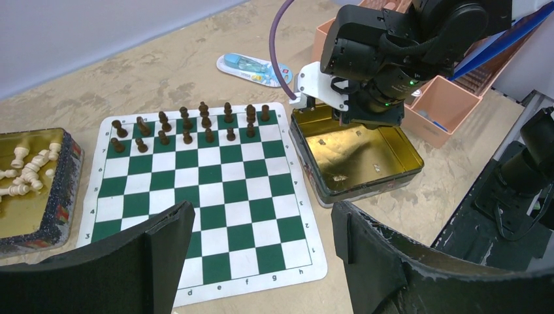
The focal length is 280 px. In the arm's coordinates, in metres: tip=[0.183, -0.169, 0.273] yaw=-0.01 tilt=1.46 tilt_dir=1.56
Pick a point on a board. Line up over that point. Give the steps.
Board: at (255, 252)
Where the gripper would land: (261, 299)
Offset right in the image ~ -0.012 m
Offset up in the image ~ 0.060 m
Image right, in the arm's axes = (cos(yaw), sin(yaw)) = (cos(-0.01), sin(-0.01)) = (1.000, -0.010)
Image up, in the arm's axes = (-sin(yaw), cos(yaw)) = (0.010, 1.000)
Move = offset right * image right + offset up * image up = -0.012 * (1.000, -0.010) + 0.060 * (0.010, 1.000) = (-0.011, 0.060) m
New position = tip + move = (0.183, -0.169) + (-0.011, 0.060) = (0.172, -0.109) m
Distance to move = sqrt((-0.011)**2 + 0.060**2) = 0.061 m
Lined up already (within 0.02 m)? 0.061 >= 0.02, so no
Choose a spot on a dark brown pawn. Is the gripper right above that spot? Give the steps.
Dark brown pawn: at (118, 146)
Where the gripper would land: (261, 299)
Offset right in the image ~ -0.246 m
Offset up in the image ~ 0.221 m
Image right, in the arm's axes = (cos(yaw), sin(yaw)) = (cos(-0.01), sin(-0.01)) = (1.000, -0.010)
Image up, in the arm's axes = (-sin(yaw), cos(yaw)) = (0.010, 1.000)
Move = offset right * image right + offset up * image up = -0.246 * (1.000, -0.010) + 0.221 * (0.010, 1.000) = (-0.244, 0.223) m
New position = tip + move = (0.183, -0.169) + (-0.244, 0.223) = (-0.061, 0.054) m
Distance to move = sqrt((-0.244)**2 + 0.223**2) = 0.331 m
Lined up (within 0.02 m)? 0.331 >= 0.02, so no
